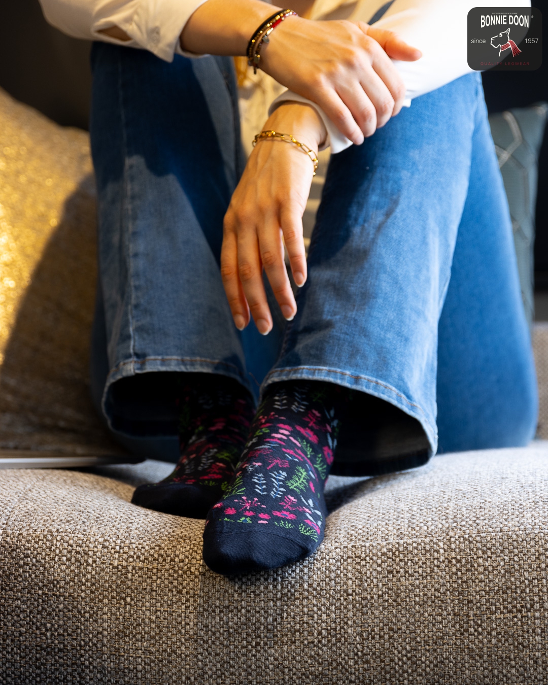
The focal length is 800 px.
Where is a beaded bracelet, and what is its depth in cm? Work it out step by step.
Location: (264, 36)
Endpoints: (247, 63), (283, 9)
Apparent size = sqrt((283 - 247)^2 + (63 - 9)^2) = 65 px
True size: about 6.3 cm
Depth = focal length * true size / apparent size = 800 * 6.3 / 65 = 77.5 cm
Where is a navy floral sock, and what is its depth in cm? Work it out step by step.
Location: (277, 482)
Endpoints: (238, 573), (321, 382)
Apparent size = sqrt((321 - 238)^2 + (573 - 382)^2) = 208 px
True size: about 16.3 cm
Depth = focal length * true size / apparent size = 800 * 16.3 / 208 = 62.7 cm
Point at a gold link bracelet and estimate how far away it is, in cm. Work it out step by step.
Location: (287, 140)
Endpoints: (258, 133), (317, 158)
Apparent size = sqrt((317 - 258)^2 + (158 - 133)^2) = 64 px
True size: about 5.9 cm
Depth = focal length * true size / apparent size = 800 * 5.9 / 64 = 73.8 cm
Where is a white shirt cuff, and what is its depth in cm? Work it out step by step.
Location: (329, 125)
Endpoints: (275, 100), (350, 141)
Apparent size = sqrt((350 - 275)^2 + (141 - 100)^2) = 85 px
True size: about 8.1 cm
Depth = focal length * true size / apparent size = 800 * 8.1 / 85 = 76.2 cm
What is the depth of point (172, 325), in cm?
75.4
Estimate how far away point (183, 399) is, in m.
0.79
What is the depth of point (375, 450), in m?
0.75
